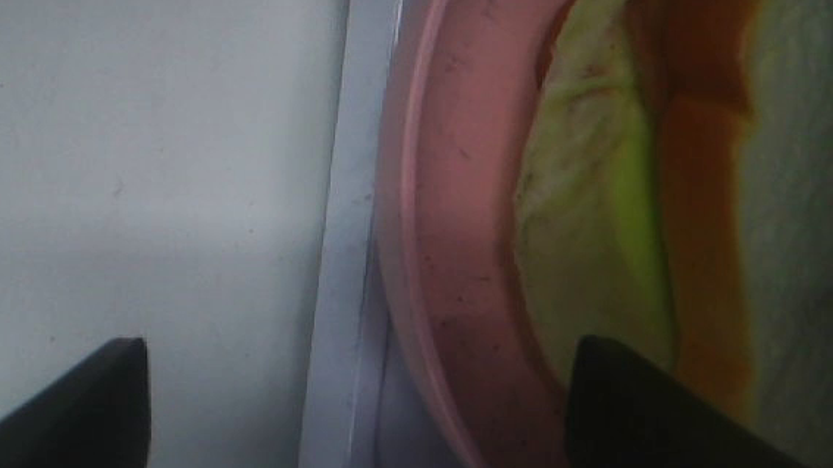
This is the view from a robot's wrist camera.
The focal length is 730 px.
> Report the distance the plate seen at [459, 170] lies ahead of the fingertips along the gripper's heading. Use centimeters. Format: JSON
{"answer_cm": 5.7}
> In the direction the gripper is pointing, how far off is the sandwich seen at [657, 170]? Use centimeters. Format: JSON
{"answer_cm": 6.1}
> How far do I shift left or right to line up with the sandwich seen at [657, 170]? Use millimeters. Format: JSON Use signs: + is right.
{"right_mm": 70}
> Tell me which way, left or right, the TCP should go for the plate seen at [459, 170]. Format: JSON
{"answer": "right"}
